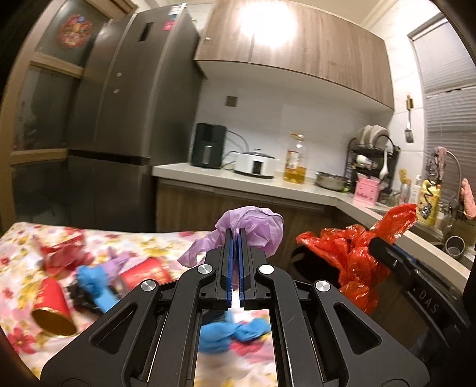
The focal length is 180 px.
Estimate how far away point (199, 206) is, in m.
0.923
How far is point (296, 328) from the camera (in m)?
0.045
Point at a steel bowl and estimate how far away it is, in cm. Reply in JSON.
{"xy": [326, 180], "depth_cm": 117.7}
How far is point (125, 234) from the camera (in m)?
0.456
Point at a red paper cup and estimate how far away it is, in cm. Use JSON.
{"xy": [149, 269], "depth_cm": 26.9}
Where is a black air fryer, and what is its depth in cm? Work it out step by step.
Pixel: (208, 144)
Edges: (193, 143), (223, 148)
Size in pixels = √((223 - 193)² + (148 - 143)²) = 30 px
True size ≈ 20.6 cm
Distance = focal length · true size / size in pixels = 180 · 20.6 / 30 = 123.6 cm
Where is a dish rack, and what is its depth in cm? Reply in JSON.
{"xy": [369, 151], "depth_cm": 102.5}
